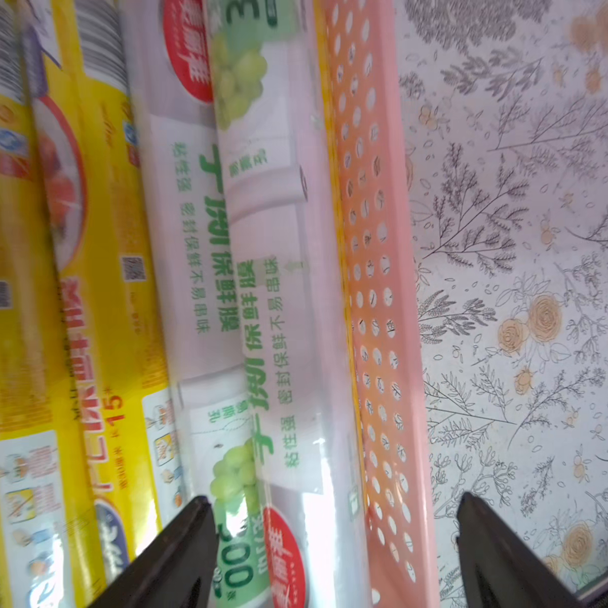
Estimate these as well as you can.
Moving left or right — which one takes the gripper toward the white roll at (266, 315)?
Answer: Left
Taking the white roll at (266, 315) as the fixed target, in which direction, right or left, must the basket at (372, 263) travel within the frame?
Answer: Left
